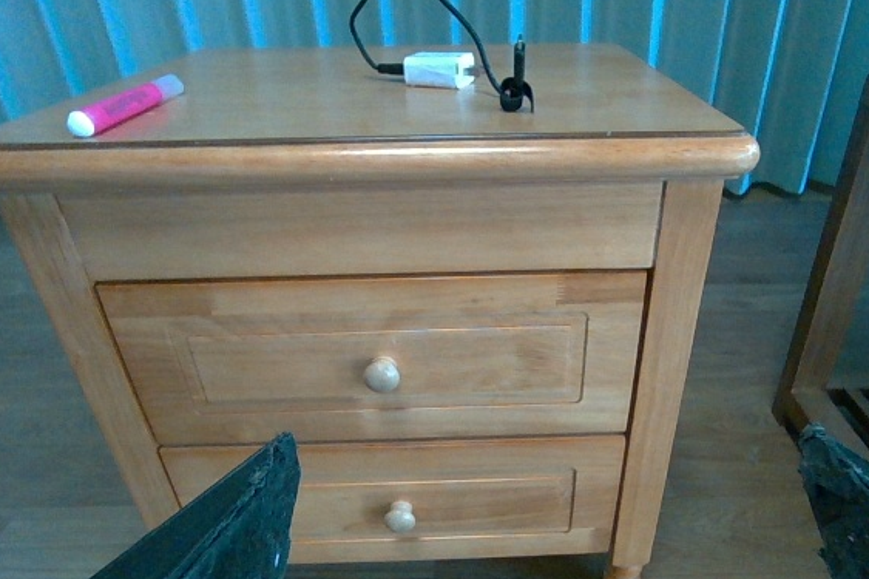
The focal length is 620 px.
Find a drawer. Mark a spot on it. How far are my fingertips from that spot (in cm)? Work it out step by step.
Where the fingertips would meet: at (539, 450), depth ~ 10.0 cm
Drawer: at (240, 362), depth ~ 44.3 cm
Ahead = object depth - fingertip depth = 44.3 - 10.0 = 34.3 cm
Right of the fingertips ~ -18.9 cm
Down from the fingertips ~ 1.4 cm
Straight-line distance = sqrt(ahead**2 + right**2 + down**2) = sqrt(34.3**2 + (-18.9)**2 + 1.4**2) = 39.2 cm
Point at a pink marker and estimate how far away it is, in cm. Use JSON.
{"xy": [85, 122], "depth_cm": 36.3}
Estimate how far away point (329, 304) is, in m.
0.420
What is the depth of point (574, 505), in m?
0.534
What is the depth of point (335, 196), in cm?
37.9
